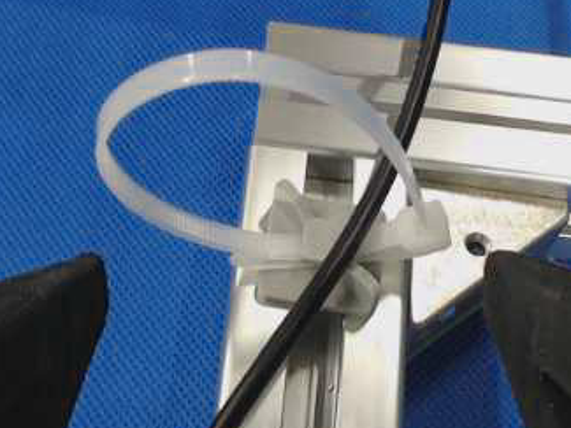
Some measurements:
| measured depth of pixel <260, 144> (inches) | 8 |
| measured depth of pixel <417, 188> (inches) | 7 |
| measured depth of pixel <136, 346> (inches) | 8 |
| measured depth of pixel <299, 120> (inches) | 8 |
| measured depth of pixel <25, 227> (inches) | 9 |
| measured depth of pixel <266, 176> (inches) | 8 |
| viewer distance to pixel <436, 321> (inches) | 8 |
